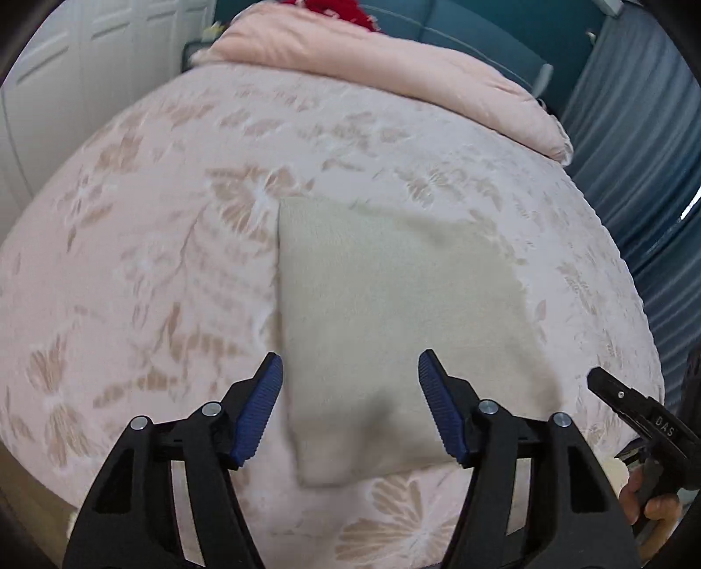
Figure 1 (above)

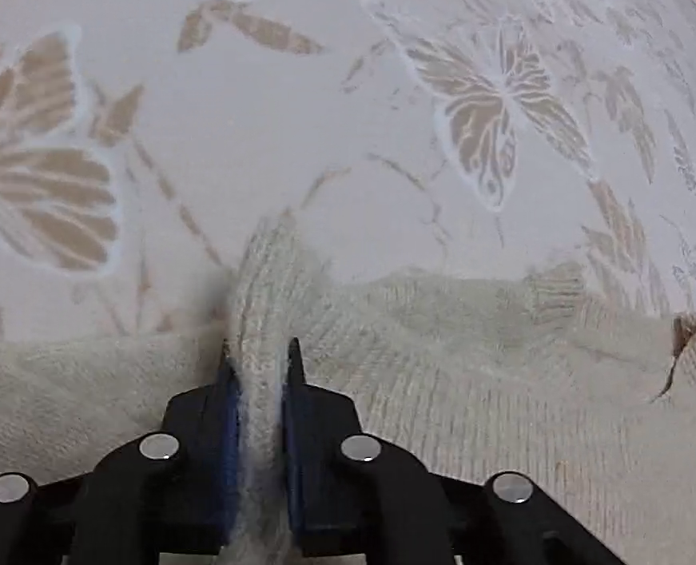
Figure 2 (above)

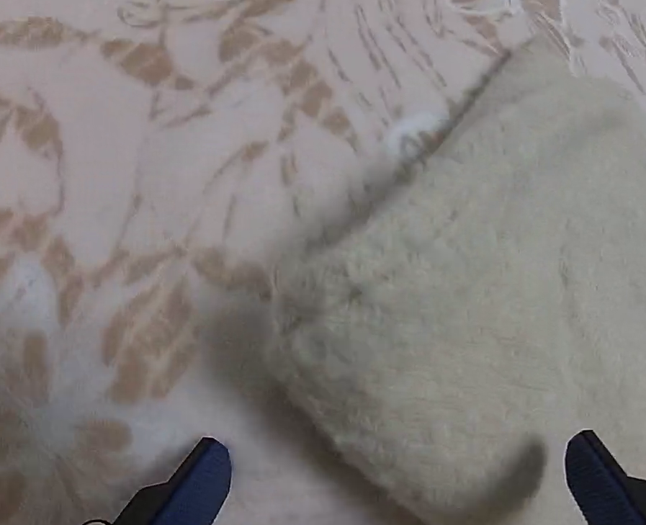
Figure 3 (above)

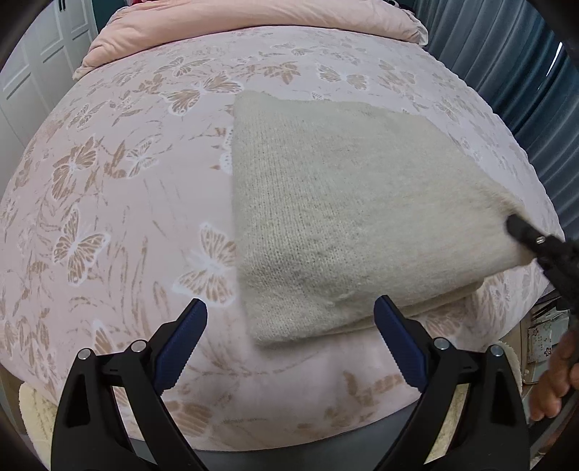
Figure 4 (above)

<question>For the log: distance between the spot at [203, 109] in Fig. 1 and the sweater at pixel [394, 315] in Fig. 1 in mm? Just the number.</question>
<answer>480</answer>
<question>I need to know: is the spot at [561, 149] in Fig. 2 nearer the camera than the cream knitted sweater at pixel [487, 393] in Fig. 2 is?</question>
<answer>Nope.</answer>
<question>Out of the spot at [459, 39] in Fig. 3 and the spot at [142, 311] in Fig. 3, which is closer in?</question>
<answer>spot at [142, 311] in Fig. 3</answer>
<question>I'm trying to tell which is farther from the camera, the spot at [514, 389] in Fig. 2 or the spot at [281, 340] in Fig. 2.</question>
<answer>spot at [514, 389] in Fig. 2</answer>
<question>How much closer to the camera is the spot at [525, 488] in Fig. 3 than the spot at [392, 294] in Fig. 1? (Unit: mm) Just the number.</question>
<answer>129</answer>
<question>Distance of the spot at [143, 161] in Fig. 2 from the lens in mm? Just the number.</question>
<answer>153</answer>
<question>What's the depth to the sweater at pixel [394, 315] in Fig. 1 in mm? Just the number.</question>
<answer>235</answer>
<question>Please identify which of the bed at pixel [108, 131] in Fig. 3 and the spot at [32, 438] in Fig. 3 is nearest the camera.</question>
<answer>spot at [32, 438] in Fig. 3</answer>
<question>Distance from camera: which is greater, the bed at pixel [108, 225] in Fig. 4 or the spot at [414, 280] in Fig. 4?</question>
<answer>bed at pixel [108, 225] in Fig. 4</answer>
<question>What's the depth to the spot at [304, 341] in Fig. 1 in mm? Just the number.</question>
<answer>201</answer>
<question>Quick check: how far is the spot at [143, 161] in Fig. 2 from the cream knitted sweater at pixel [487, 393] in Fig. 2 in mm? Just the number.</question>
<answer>147</answer>
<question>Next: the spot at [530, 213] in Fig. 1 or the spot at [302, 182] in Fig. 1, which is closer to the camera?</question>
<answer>spot at [302, 182] in Fig. 1</answer>
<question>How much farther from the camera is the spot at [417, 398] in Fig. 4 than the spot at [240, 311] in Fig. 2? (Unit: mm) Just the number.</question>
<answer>21</answer>
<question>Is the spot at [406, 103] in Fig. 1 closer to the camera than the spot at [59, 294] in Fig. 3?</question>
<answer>Nope.</answer>
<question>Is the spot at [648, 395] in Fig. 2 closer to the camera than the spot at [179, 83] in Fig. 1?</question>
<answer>Yep.</answer>
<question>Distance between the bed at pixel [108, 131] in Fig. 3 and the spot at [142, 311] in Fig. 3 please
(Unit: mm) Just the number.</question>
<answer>53</answer>
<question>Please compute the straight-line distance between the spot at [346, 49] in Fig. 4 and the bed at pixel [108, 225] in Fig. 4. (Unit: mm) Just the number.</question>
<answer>755</answer>
